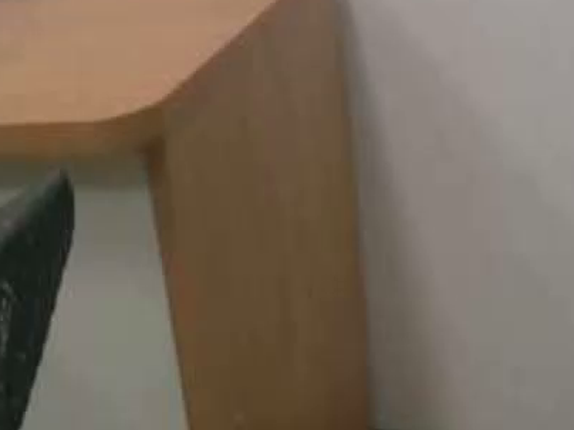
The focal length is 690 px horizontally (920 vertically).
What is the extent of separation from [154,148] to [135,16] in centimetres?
19.6

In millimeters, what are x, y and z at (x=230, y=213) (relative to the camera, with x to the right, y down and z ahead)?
(-32, -1, 399)

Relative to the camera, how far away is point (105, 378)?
38.6cm

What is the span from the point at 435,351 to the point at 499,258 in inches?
4.12

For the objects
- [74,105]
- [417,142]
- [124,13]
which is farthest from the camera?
[417,142]

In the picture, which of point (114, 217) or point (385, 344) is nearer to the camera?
point (114, 217)

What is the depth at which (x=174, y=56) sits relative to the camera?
15.11 inches

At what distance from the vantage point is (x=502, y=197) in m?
0.633

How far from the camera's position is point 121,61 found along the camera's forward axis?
0.396 metres

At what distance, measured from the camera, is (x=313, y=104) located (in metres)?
0.543

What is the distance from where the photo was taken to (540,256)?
0.642 metres

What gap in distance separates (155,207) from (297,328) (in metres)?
0.199

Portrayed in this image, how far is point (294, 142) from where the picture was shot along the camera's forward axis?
1.636 ft

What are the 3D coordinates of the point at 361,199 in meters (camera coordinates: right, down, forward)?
(0.073, -0.012, 0.674)

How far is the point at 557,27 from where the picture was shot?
57.0 cm

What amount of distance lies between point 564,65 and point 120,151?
40.7 centimetres

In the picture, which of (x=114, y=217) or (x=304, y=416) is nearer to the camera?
(x=114, y=217)
